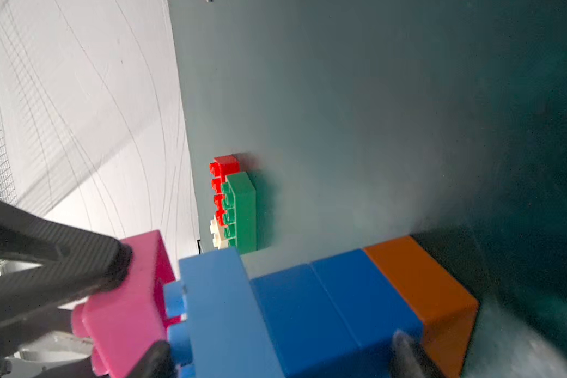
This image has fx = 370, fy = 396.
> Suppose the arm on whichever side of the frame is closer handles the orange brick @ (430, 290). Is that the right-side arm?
Yes
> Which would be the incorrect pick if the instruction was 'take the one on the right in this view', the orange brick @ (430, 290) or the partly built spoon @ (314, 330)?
The partly built spoon
